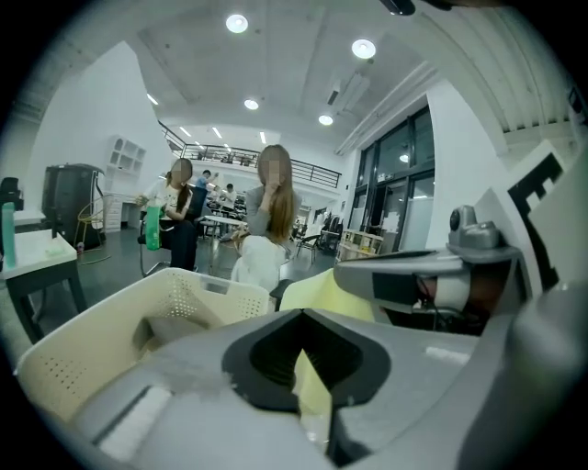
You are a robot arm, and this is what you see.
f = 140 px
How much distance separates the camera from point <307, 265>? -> Approximately 280.3 cm
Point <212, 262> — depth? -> Approximately 175.1 cm
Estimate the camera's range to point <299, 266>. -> Approximately 267.7 cm
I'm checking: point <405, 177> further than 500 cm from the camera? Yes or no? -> No
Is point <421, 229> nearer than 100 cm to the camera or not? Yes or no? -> No
